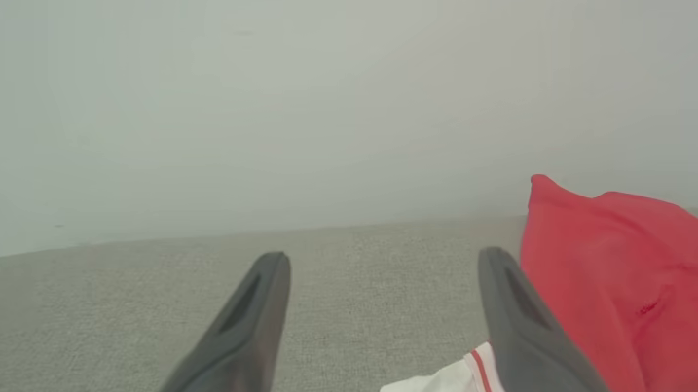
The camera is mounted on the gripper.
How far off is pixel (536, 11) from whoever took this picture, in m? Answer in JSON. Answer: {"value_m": 0.553}
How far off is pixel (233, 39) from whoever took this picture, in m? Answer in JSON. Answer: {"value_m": 0.562}
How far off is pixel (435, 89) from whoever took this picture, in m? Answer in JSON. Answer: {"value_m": 0.584}
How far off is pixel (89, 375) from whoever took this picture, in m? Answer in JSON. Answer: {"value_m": 0.292}
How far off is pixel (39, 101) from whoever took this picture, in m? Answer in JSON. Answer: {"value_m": 0.585}
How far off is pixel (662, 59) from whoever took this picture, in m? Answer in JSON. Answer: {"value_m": 0.577}
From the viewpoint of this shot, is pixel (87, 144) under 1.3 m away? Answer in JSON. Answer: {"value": true}
